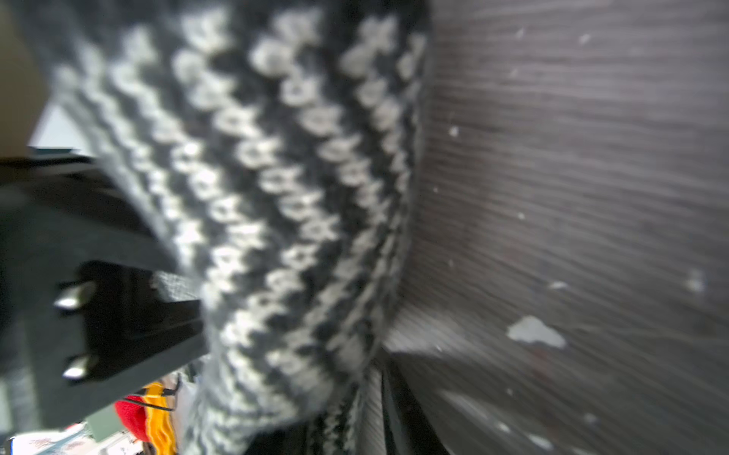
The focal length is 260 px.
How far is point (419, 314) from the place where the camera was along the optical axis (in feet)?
0.272

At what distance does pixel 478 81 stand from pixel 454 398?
0.276 feet

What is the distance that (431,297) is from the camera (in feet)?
0.257

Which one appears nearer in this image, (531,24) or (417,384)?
(531,24)

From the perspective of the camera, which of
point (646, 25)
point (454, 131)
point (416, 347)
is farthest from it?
point (416, 347)

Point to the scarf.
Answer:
(284,197)

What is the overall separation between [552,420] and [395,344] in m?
0.046

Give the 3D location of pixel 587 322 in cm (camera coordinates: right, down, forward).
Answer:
(4.9, 1.8, 5.4)

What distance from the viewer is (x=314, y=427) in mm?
66

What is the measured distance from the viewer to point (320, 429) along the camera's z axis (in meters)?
0.068

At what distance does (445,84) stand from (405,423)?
0.078 meters

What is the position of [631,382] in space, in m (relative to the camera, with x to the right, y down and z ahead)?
(0.055, 0.029, 0.051)

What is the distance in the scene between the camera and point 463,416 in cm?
8.0

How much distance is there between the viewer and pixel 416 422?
63mm

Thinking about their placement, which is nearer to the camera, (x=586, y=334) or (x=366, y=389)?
(x=586, y=334)

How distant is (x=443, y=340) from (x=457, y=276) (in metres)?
0.021

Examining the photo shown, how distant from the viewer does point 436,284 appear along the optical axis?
0.251 feet

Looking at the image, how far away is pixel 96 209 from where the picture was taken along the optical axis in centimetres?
6.9
